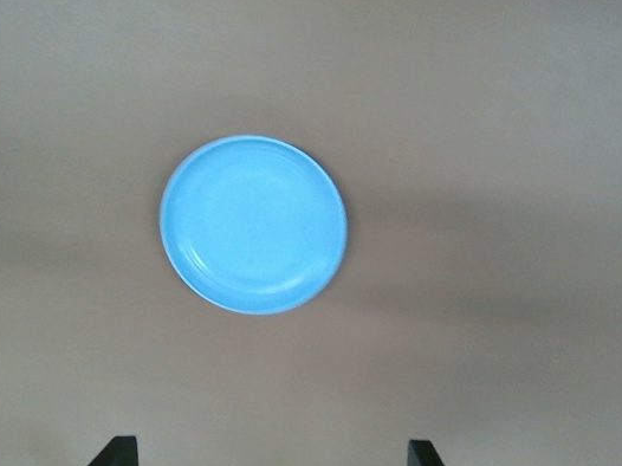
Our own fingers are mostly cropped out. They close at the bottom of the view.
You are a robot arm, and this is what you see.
the plate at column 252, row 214 alignment move from the tool axis (centimeters; positive means right and down)	-4.6, -9.2
the plate approach depth from the fingertips (centimeters)	35.6
